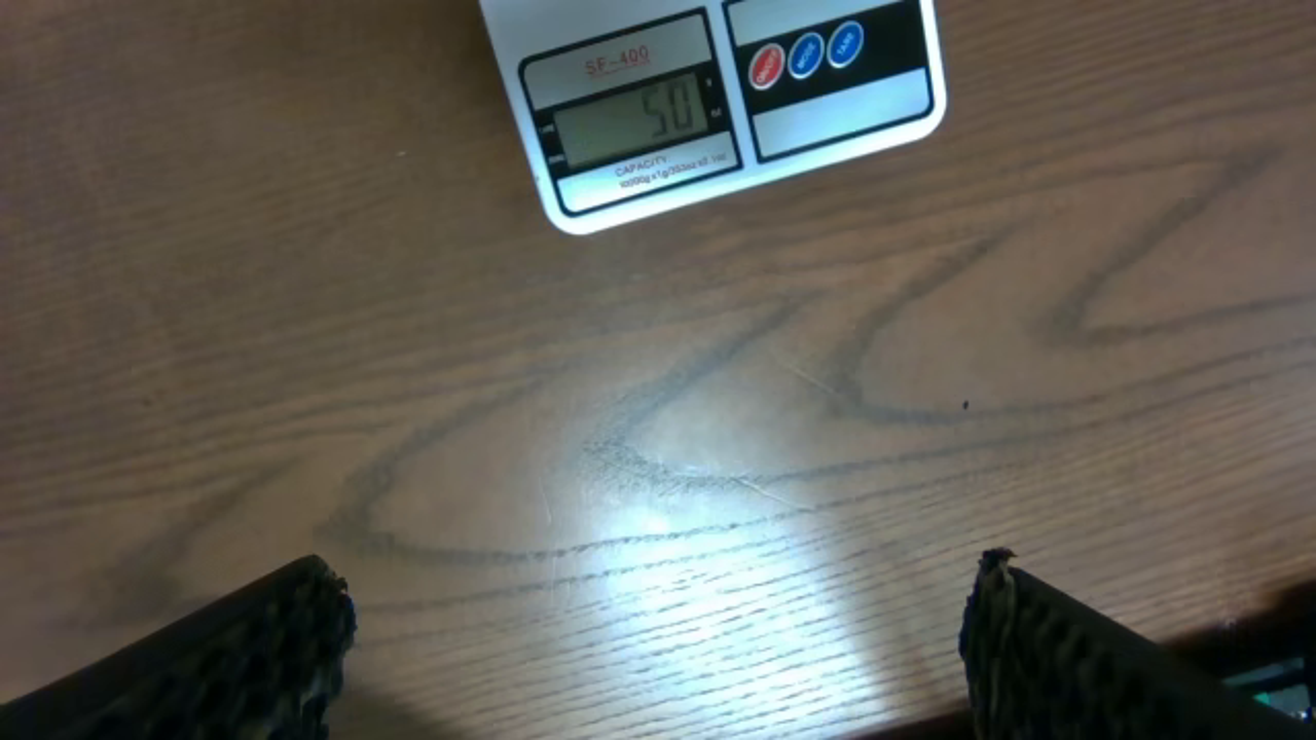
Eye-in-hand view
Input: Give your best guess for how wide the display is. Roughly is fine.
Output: It measures about 2 cm.
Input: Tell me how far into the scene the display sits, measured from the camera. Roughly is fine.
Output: 23 cm, roughly.
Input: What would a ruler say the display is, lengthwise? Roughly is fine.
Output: 5 cm or so.
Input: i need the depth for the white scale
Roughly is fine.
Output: I'd say 23 cm.
